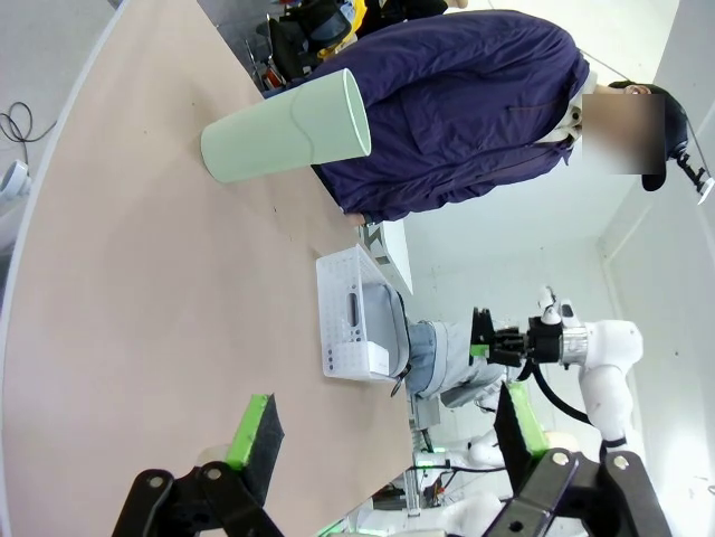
At what distance from the camera does the point at (547, 192) appear? Tell me briefly.
Depth: 2939 mm.
At what distance from the camera does the cup at (292, 128) appear? Tell me briefly.
Depth: 350 mm.
At what distance from the camera does the point at (336, 448) appear? Tell me briefly.
Depth: 600 mm.
At what distance from the camera does the point at (438, 36) appear? Tell me briefly.
Depth: 624 mm.
At what distance from the camera does the point at (339, 386) appear? Tell me briefly.
Depth: 665 mm.
At what distance from the camera does the point at (430, 484) appear? Tell me briefly.
Depth: 1994 mm.
Is the distance from the camera to the point at (44, 121) smaller than the distance from the camera to the point at (518, 448)? (Y/N)
N
What's the straight distance from the cup at (292, 128) over to the point at (44, 121)? Tell me briefly.
Close to 1076 mm.
